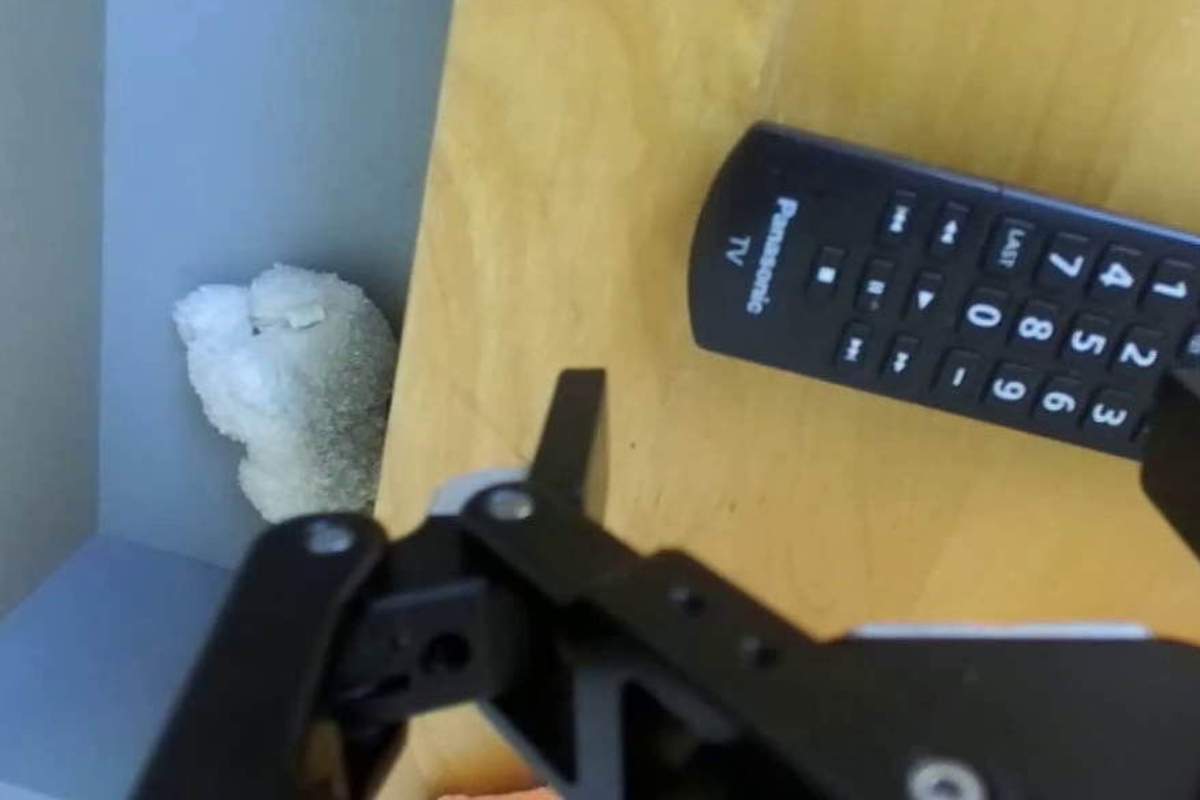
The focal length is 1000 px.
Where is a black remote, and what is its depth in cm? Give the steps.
Location: (924, 285)
Opposite edges: (1102, 450), (1160, 227)
Span in pixels = sqrt((1160 - 1102)**2 + (450 - 227)**2) = 230 px
Real span ~ 4.8 cm
Distance from the camera = focal length * real span / span in pixels = 1000 * 4.8 / 230 = 20.9 cm
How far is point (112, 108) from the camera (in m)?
0.482
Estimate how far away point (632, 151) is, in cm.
22.0
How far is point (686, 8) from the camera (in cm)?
20.6
